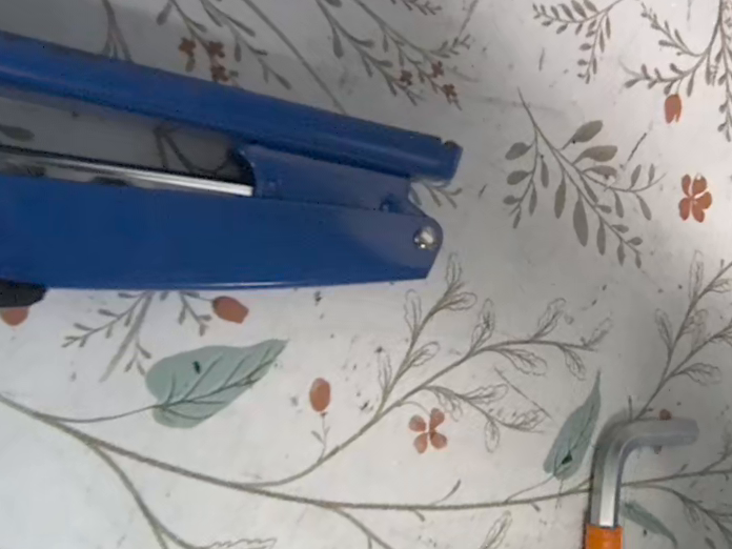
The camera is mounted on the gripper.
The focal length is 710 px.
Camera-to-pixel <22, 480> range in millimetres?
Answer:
The camera sees pixel <22, 480> at a depth of 179mm.
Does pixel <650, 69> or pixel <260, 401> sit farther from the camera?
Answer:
Given pixel <650, 69> and pixel <260, 401>, the farther one from the lens is pixel <650, 69>.
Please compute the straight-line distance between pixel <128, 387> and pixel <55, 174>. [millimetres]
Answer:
Measured in 3D, the distance from pixel <128, 387> to pixel <55, 174> is 51mm.
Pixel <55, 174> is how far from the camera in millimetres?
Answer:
By my estimate, pixel <55, 174> is 161mm from the camera.
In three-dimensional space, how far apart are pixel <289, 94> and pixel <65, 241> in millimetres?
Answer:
Pixel <289, 94> and pixel <65, 241> sit about 68mm from each other.
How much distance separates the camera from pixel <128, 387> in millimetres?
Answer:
The camera is separated from pixel <128, 387> by 186mm.
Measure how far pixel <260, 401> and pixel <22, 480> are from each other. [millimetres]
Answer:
The Euclidean distance from pixel <260, 401> to pixel <22, 480> measures 51mm.
